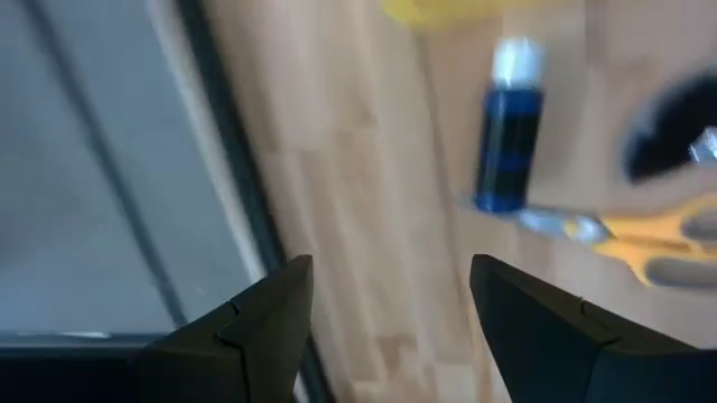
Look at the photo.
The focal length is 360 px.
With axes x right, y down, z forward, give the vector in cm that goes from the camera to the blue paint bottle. (8.6, -6.2, 20.5)
